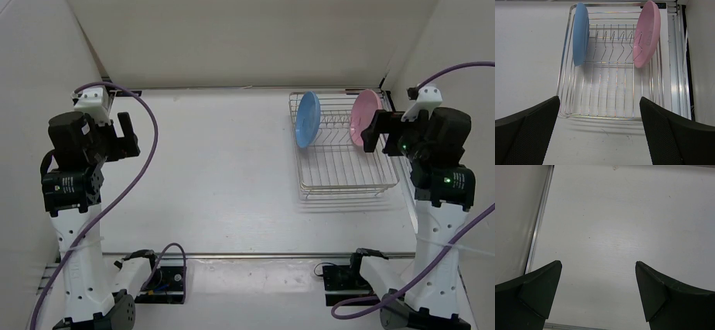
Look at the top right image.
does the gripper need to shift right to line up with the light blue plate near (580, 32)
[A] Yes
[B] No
[B]
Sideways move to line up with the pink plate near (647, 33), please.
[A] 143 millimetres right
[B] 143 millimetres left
[A]
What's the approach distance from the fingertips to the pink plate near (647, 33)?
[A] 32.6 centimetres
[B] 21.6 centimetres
[A]
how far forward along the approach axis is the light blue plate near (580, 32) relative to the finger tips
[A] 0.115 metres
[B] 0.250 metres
[B]
